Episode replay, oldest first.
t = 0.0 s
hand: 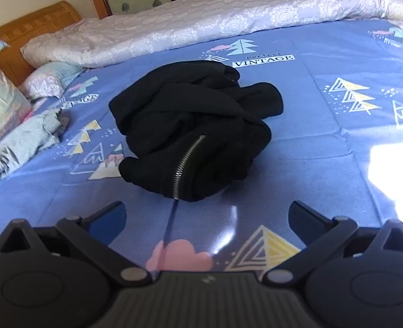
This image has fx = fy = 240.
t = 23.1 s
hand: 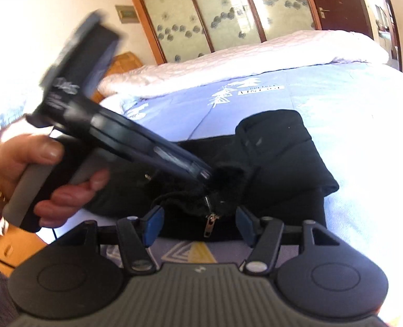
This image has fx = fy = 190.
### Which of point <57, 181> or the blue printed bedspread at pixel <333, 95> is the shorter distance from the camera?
Point <57, 181>.

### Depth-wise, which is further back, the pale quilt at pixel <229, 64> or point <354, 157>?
The pale quilt at pixel <229, 64>.

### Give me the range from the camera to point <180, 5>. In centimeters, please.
162.6 centimeters.

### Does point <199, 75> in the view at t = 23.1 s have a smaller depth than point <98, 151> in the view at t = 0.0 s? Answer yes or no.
No.

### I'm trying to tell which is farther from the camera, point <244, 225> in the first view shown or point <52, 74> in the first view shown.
Point <52, 74> in the first view shown.

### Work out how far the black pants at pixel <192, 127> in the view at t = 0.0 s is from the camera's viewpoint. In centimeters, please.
29.2 centimeters.

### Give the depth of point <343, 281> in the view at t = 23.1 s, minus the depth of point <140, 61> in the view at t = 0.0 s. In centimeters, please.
-72.4 centimeters.

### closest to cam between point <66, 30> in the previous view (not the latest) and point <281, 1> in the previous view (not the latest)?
Point <281, 1> in the previous view (not the latest).

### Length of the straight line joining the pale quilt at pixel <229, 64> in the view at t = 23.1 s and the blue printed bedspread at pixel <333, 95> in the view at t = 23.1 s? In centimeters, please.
59.0 centimeters.

